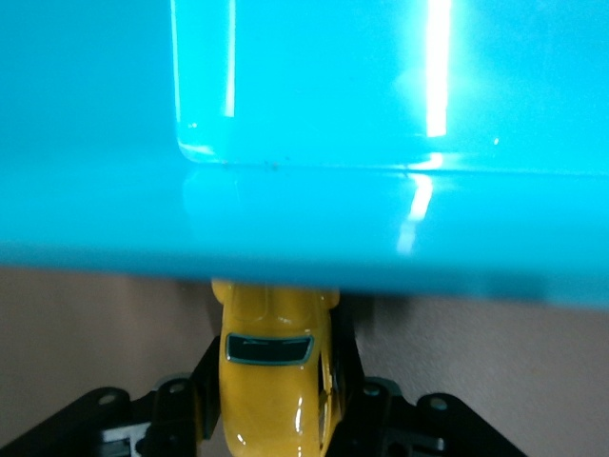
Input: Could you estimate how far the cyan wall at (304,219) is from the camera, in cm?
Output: 14.6
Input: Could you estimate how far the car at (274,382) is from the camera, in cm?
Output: 11.9
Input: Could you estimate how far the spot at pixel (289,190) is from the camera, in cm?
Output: 14.5
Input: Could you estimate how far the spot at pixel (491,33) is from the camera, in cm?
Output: 12.5
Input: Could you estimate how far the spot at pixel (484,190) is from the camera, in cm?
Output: 13.5
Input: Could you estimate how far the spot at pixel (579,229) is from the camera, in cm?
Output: 13.3
